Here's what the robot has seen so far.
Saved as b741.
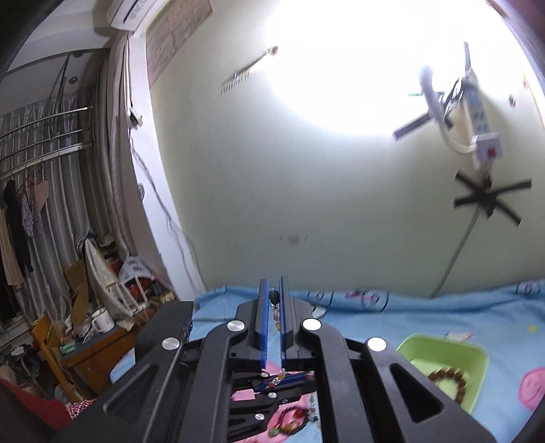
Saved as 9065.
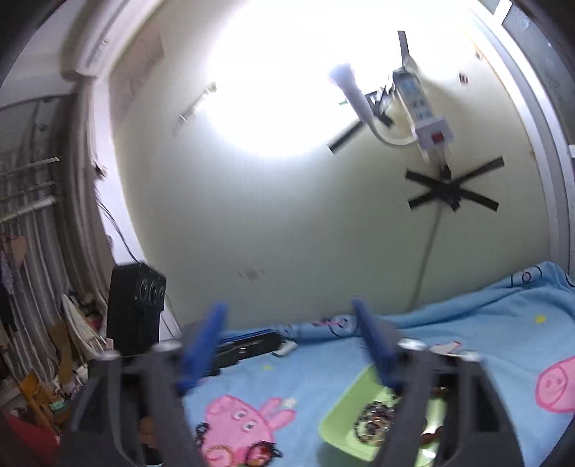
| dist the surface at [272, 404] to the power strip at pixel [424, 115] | 59 centimetres. |
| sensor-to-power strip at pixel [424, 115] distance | 27 centimetres. |
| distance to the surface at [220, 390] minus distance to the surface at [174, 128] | -13 centimetres. |
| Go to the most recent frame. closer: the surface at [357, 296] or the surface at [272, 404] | The surface at [272, 404]. |
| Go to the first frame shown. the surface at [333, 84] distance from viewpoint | 37 centimetres. |
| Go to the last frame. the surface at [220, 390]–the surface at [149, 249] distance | 66 centimetres. |
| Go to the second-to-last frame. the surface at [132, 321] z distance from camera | 69 centimetres. |
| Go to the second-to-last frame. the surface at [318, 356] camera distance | 6 centimetres. |
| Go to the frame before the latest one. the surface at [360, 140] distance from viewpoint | 39 centimetres. |
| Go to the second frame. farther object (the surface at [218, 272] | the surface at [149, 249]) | The surface at [149, 249]. |
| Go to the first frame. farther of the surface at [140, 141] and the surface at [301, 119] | The surface at [140, 141]. |
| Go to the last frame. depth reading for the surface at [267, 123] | 44 centimetres. |
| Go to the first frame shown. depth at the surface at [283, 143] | 49 centimetres. |
